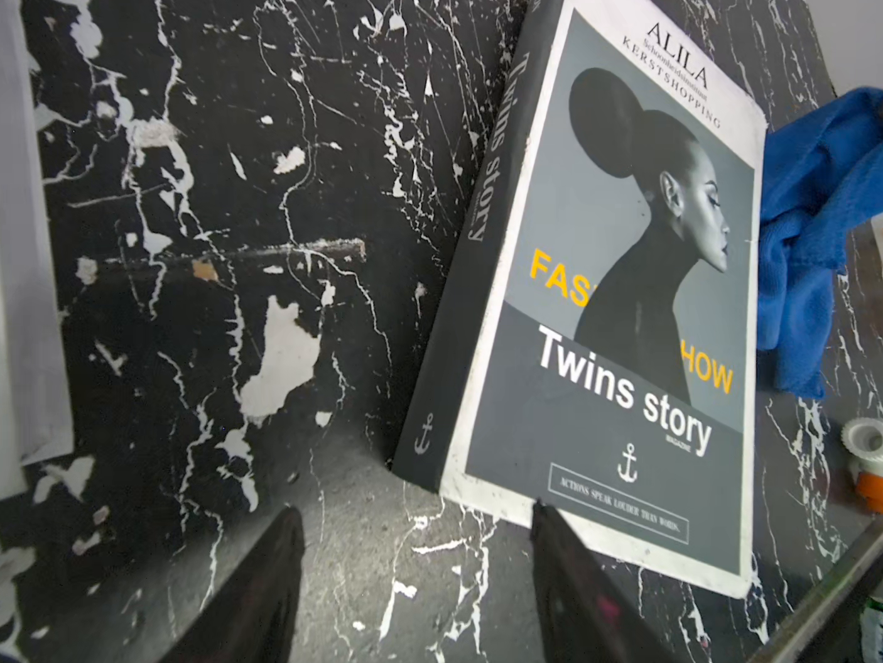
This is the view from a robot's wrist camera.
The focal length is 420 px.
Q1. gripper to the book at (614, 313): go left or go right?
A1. right

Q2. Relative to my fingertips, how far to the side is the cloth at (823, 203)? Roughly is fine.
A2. 29 centimetres to the right

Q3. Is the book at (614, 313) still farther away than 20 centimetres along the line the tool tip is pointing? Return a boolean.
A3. false

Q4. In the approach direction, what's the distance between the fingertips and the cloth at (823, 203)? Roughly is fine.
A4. approximately 23 centimetres

